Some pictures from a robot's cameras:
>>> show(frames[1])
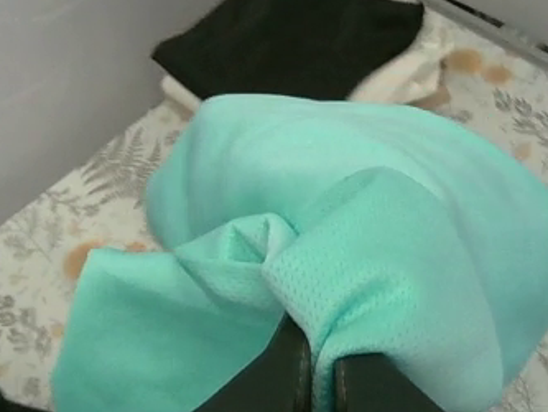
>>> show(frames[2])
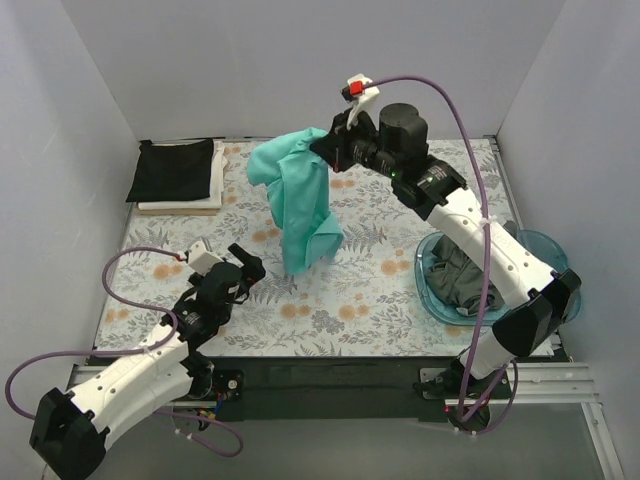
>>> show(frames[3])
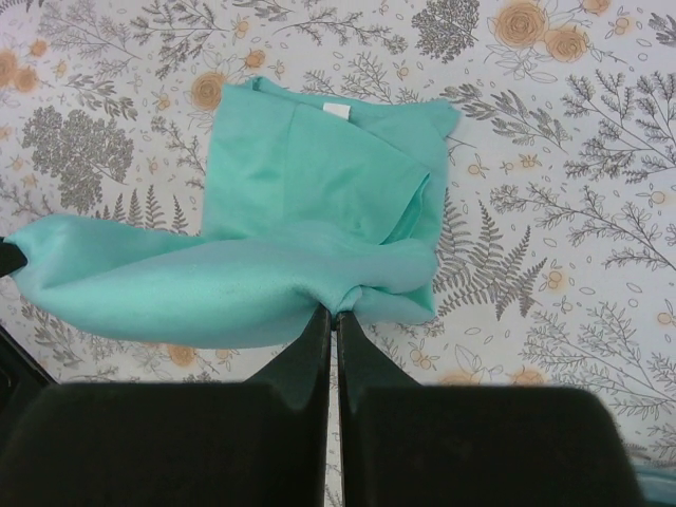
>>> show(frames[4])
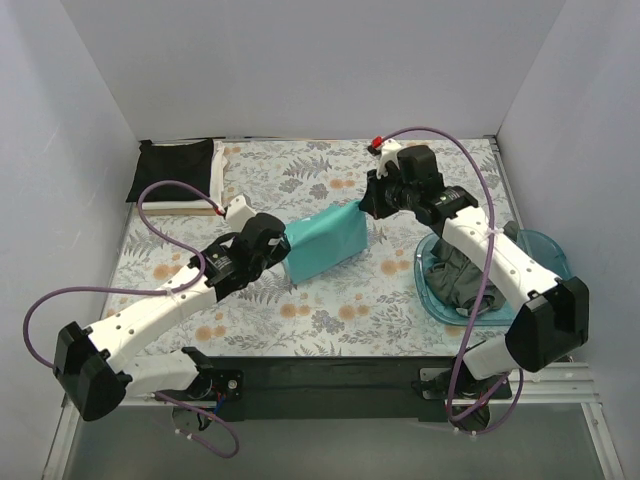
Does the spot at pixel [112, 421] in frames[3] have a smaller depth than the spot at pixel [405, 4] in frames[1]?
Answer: yes
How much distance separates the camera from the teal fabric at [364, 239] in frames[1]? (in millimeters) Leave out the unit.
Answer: 121
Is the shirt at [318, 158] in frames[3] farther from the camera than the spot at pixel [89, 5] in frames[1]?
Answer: no
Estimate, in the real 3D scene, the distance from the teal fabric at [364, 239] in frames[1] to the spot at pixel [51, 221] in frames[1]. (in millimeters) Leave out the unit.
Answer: 652
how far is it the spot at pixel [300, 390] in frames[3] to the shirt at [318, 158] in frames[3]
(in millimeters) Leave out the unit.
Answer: 302
